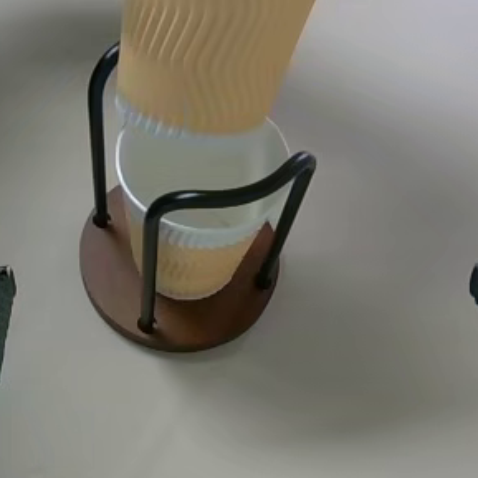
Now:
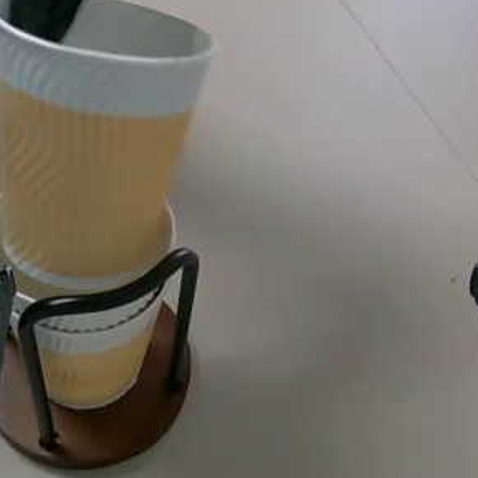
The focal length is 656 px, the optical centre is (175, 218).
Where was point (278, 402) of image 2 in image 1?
[359, 305]
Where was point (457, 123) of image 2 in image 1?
out of view
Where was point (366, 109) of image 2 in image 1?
[460, 19]
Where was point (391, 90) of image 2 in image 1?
out of view
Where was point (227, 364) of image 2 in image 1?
[312, 267]
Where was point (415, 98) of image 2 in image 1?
out of view
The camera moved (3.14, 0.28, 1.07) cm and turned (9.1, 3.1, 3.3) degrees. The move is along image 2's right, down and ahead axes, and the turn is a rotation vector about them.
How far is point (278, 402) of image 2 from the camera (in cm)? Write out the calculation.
Match in image 1: (359, 305)
Lens distortion: small
With the camera's turn undone = (359, 305) rotated by (-9.1, -3.1, -3.3) degrees = (334, 402)
Parallax in x = 334 − 278 = 56 px
Pixels from centre = 334 − 175 = 159 px
Depth = (focal length × move right − pixels from centre × move ahead) / parallax = (656 × 3.14 − 159 × 1.07) / 56 = (2059.84 − 170.13) / 56 = 1889.71 / 56 = 33.7 cm
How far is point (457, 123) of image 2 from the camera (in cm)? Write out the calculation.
Match in image 1: out of view, so can't triangulate
Depth by eye ≈ 49.4 cm
